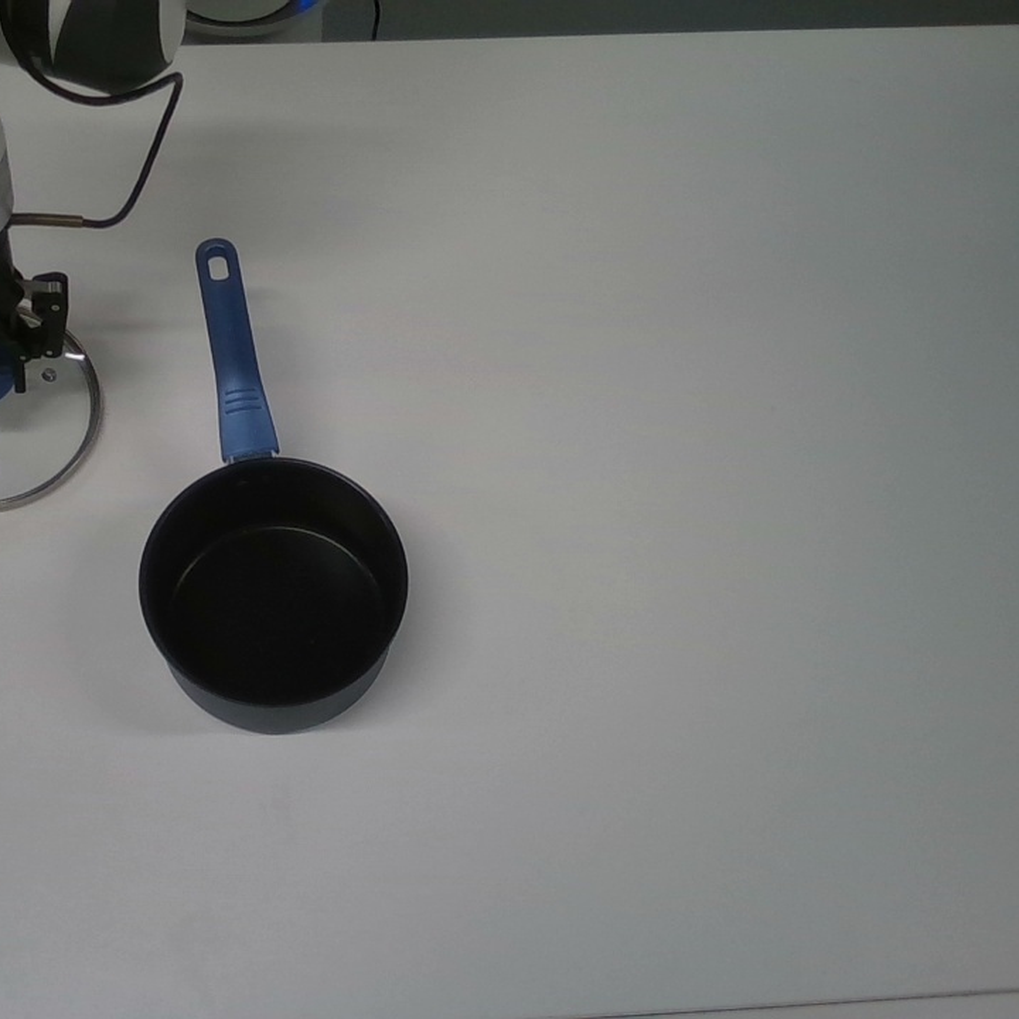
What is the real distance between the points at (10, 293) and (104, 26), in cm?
20.1
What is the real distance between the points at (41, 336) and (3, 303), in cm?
3.9
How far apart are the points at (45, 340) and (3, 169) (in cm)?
15.8
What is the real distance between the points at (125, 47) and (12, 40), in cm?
6.4
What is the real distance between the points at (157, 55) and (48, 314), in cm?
20.0
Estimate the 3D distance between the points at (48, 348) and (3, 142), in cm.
17.6
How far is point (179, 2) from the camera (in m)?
0.702
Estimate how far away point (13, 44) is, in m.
0.698
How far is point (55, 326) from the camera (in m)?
0.845
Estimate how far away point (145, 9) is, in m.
0.682
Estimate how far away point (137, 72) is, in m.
0.713
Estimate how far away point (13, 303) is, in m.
0.824
